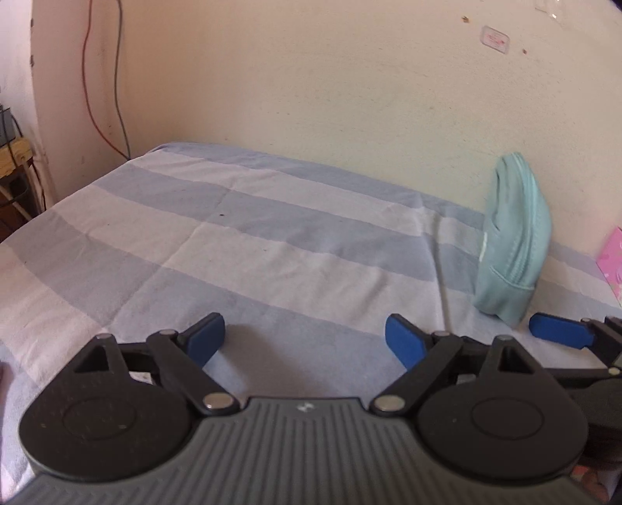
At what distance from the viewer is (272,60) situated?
0.296 m

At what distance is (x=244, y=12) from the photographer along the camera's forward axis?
26.0 centimetres

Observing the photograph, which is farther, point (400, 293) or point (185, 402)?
point (400, 293)

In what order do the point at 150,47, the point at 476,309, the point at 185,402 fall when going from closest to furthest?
the point at 185,402
the point at 476,309
the point at 150,47

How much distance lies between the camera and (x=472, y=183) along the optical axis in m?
0.311

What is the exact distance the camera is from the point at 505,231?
134 mm

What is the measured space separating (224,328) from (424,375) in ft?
0.390

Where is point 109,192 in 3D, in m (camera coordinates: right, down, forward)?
(-0.216, -0.067, 0.270)

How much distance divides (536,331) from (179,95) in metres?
0.500

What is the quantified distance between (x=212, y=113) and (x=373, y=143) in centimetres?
22.5

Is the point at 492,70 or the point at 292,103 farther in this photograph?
the point at 292,103

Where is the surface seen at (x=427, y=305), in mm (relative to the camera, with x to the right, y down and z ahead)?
(86, 37, 185)

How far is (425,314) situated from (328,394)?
88mm

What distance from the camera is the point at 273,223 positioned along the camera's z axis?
0.806ft

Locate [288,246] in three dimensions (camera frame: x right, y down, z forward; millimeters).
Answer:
(-11, -5, 222)

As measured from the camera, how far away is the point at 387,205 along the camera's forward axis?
0.959 ft

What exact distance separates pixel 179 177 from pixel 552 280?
42.7 cm

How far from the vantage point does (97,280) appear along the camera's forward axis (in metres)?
0.174

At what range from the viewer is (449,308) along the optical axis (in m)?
0.185

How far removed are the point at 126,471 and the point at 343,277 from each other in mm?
179

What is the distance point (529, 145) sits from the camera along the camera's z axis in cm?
25.3

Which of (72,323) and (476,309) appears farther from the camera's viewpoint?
(476,309)

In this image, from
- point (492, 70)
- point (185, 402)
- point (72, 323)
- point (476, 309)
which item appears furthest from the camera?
point (492, 70)
